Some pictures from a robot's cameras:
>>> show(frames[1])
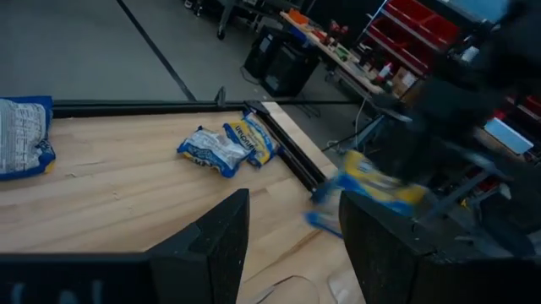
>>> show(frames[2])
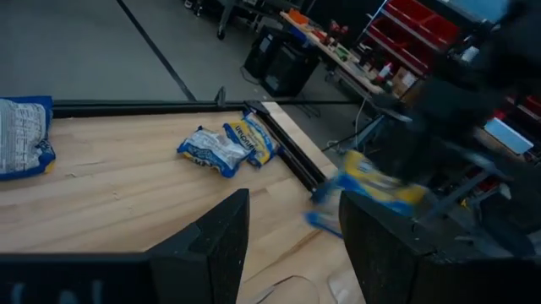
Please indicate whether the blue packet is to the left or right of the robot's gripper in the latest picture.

Left

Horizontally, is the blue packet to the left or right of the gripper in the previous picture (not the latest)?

Left

